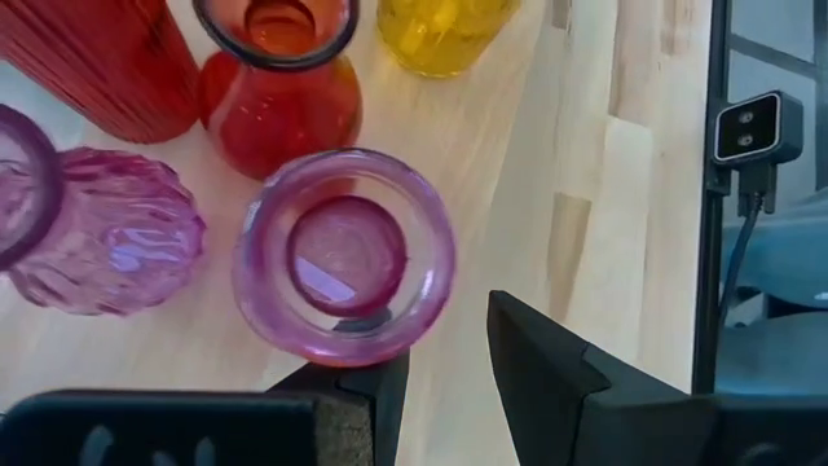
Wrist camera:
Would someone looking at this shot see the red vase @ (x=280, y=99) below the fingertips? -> no
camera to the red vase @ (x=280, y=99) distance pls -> 14.9 cm
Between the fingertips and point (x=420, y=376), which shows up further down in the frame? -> point (x=420, y=376)
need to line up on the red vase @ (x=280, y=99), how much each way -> left by 5.9 cm; up by 5.1 cm
